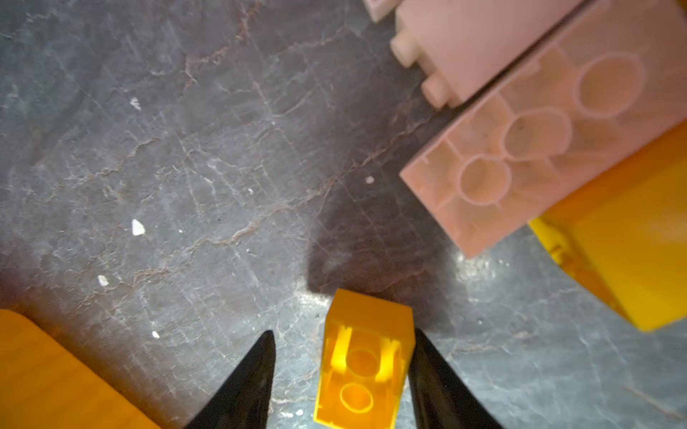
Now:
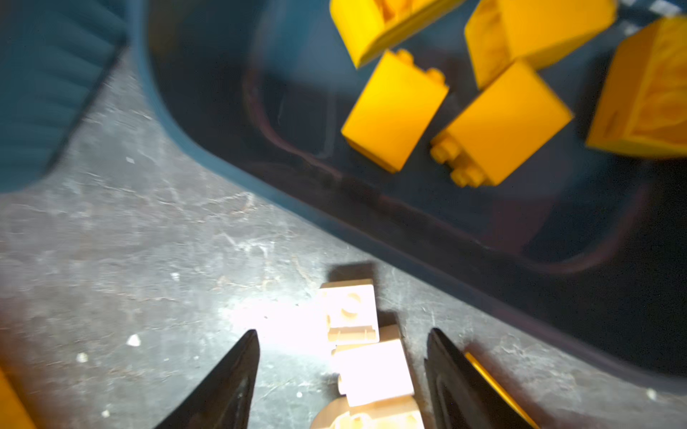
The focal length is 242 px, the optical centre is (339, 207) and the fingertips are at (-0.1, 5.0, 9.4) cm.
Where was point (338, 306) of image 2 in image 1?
out of view
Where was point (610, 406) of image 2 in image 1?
out of view
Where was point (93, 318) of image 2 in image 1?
[88, 225]
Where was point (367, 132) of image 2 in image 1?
out of view
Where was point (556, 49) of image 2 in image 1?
out of view
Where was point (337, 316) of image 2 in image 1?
out of view
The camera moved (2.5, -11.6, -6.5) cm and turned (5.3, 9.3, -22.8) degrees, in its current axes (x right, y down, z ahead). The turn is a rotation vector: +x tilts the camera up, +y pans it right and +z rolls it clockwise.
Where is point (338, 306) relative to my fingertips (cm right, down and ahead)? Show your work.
In image 1: out of view, so can't triangulate
Estimated depth: about 13.9 cm
Right of the camera: about 0.0 cm
Down from the camera: about 5.3 cm
From the fingertips = (right, down, depth) - fingertips = (0.0, 5.3, 13.9) - (-0.1, 5.0, 9.4) = (0.1, 0.3, 4.5) cm
Would closing now pinch that exact spot? no
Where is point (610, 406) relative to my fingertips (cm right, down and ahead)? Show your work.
In image 1: out of view, so can't triangulate
Estimated depth: about 13.6 cm
Right of the camera: about 15.3 cm
Down from the camera: about 10.5 cm
From the fingertips = (right, down, depth) - fingertips = (15.3, 10.5, 13.6) - (-0.1, 5.0, 9.4) = (15.4, 5.5, 4.2) cm
Would closing now pinch that exact spot? no
